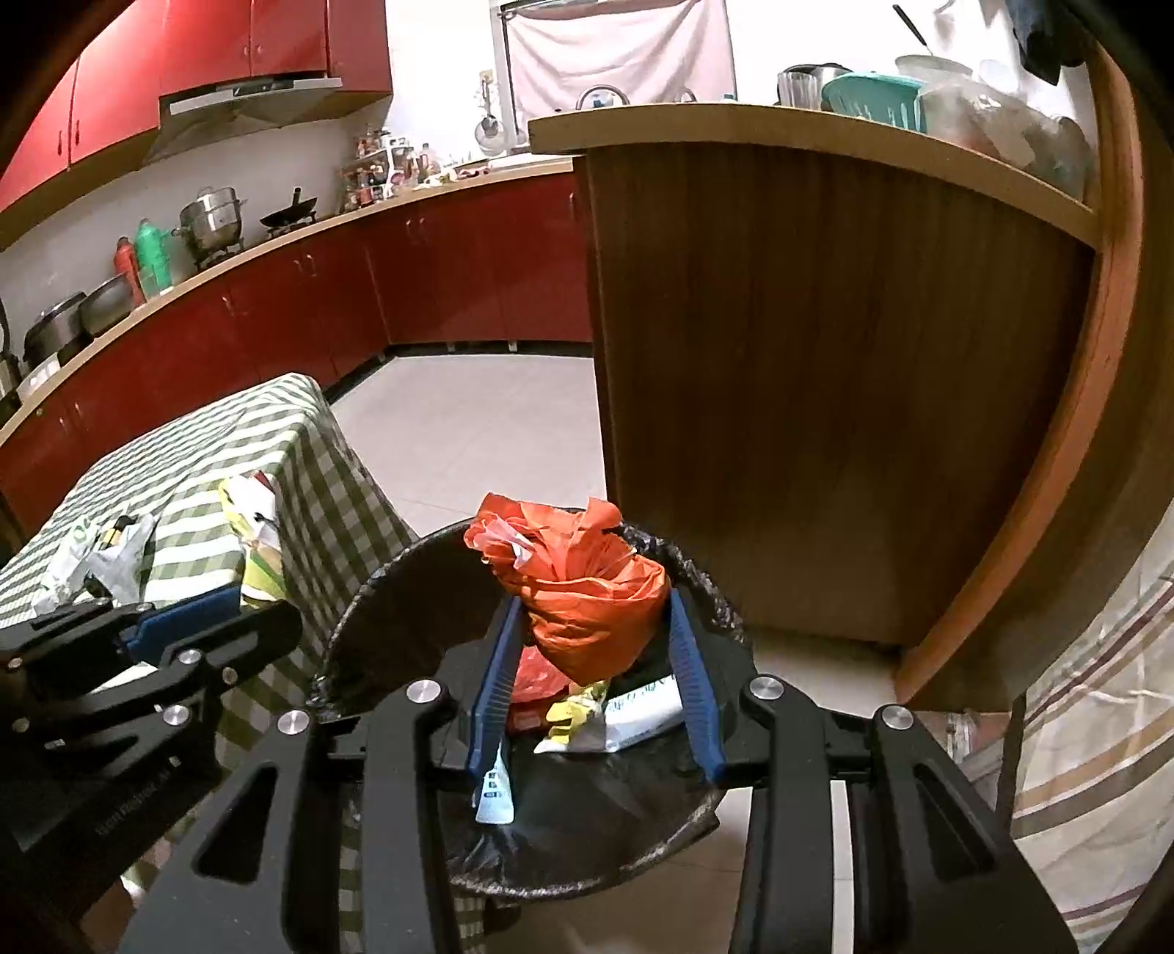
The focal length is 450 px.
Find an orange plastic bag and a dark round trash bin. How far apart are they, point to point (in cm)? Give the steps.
Orange plastic bag: pixel (593, 597), depth: about 10.7 cm
Dark round trash bin: pixel (593, 820), depth: about 17.4 cm
Offset in the image plane: about 13.0 cm
Depth offset = 17.4 - 10.7 = 6.7 cm
Total distance = sqrt(offset in the image plane^2 + depth offset^2) = sqrt(13.0^2 + 6.7^2) = 14.6 cm
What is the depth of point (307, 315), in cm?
139.1
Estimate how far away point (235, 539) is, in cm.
18.4
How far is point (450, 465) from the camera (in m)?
1.245
